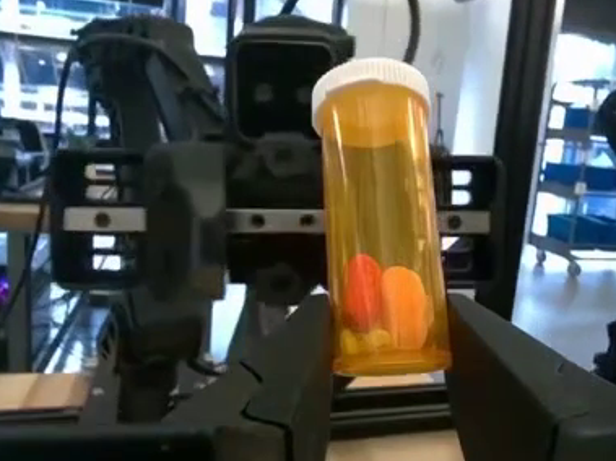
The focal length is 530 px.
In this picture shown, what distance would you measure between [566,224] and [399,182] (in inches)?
194.88

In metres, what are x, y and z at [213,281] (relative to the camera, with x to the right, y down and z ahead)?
(-0.033, 0.018, 0.189)

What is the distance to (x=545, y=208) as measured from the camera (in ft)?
15.525

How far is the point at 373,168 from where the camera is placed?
11.0 cm

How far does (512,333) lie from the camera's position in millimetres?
84

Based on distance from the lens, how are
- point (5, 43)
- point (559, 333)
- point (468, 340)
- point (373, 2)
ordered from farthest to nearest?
point (373, 2) → point (5, 43) → point (559, 333) → point (468, 340)

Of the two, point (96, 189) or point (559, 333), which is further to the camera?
point (559, 333)

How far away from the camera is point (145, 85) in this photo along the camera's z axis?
1.510 ft

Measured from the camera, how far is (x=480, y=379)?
3.14 inches

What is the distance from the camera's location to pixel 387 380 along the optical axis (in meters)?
0.658

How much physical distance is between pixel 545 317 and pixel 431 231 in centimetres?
363.8

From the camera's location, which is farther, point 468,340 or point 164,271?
point 164,271

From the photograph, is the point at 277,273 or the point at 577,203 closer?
the point at 277,273

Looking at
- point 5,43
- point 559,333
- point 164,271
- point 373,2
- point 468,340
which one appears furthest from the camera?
point 373,2

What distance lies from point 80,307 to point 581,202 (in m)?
4.146

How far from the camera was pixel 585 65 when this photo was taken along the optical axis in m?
4.774

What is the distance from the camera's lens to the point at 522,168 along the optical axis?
0.537 metres

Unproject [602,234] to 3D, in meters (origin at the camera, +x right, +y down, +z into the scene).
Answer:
(2.538, 0.035, 4.391)

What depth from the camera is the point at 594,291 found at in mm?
3975

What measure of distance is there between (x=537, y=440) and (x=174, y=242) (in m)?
0.150

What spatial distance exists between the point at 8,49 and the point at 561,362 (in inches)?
164.25

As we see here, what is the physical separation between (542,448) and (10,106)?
411.6 cm

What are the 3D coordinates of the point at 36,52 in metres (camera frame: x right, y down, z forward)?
(-1.800, -1.185, 3.571)
